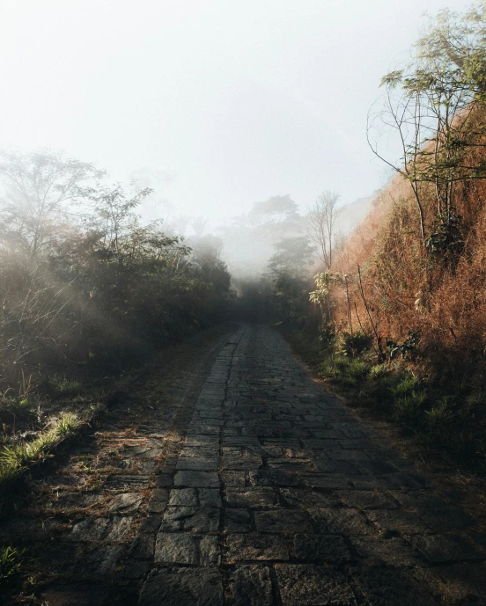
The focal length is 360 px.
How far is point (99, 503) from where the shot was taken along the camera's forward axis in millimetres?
2831

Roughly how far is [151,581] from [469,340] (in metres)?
5.09

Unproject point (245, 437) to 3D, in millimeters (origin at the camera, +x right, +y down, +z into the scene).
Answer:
(27, 1661, 4458)

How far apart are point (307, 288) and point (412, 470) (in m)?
18.4

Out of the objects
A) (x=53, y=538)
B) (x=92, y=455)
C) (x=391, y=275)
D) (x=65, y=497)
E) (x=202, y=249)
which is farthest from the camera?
(x=202, y=249)

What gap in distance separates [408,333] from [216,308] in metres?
19.5

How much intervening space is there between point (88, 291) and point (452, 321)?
23.9ft

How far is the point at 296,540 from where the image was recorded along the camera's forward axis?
2.45 m

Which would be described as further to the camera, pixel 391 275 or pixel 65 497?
pixel 391 275

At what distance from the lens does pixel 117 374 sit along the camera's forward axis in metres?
7.57

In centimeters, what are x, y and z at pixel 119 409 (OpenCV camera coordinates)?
(-186, 160, 541)

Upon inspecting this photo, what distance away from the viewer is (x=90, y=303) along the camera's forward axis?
8069 mm

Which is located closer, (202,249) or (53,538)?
(53,538)

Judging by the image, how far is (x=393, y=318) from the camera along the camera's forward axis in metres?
7.67

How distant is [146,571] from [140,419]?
9.92ft

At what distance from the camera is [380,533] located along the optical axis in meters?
2.56

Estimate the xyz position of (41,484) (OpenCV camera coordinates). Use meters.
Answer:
(-1.72, 1.55, 3.08)

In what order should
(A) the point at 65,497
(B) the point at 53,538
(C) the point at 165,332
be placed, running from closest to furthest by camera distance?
(B) the point at 53,538 < (A) the point at 65,497 < (C) the point at 165,332

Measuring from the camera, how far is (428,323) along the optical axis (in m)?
6.26

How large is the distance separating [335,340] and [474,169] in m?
6.58

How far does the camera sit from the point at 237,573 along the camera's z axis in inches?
82.7

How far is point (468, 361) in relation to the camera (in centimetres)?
516

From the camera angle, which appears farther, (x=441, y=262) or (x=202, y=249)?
(x=202, y=249)
